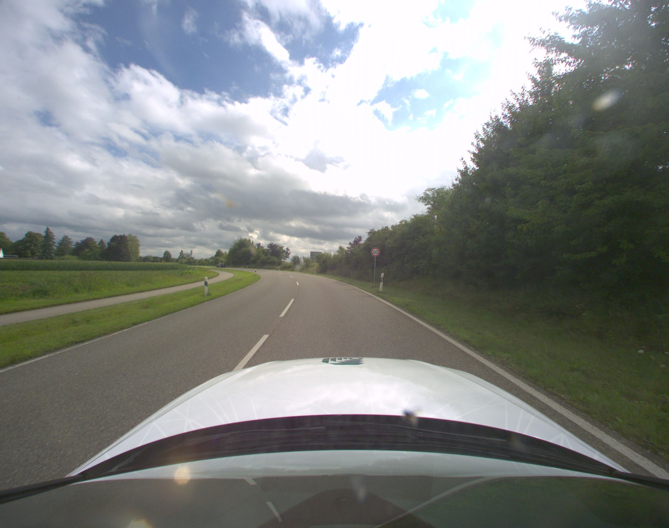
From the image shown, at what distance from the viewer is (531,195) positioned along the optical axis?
25.5 feet

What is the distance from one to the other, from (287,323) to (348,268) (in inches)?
1056

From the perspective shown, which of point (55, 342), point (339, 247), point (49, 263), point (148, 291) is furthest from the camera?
point (49, 263)

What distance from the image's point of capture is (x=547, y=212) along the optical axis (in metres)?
6.52

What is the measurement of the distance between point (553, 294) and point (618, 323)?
7.94 ft

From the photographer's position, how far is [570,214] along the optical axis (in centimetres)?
607

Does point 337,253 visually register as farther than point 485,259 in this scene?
Yes

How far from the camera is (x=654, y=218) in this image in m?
5.23

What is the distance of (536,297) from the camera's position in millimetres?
8148

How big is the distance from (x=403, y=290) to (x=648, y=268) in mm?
9671

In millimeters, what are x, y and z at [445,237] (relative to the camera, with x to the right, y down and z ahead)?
(5903, -1378, 13910)

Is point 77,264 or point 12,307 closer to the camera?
point 12,307

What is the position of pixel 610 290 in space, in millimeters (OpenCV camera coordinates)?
(7342, 760, 6767)

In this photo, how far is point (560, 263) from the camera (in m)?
8.44

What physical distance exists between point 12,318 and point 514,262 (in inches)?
666

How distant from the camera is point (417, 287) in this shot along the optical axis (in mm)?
14415

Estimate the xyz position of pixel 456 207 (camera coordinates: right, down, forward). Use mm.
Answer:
(5691, -2663, 12160)

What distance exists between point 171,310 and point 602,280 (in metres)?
13.4

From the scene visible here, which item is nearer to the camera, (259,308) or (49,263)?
(259,308)

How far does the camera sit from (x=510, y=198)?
8.09 m

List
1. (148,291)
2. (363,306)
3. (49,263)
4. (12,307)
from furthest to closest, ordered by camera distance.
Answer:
(49,263) → (148,291) → (12,307) → (363,306)

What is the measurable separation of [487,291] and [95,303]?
17.3 m

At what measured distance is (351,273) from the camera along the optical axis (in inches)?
1204
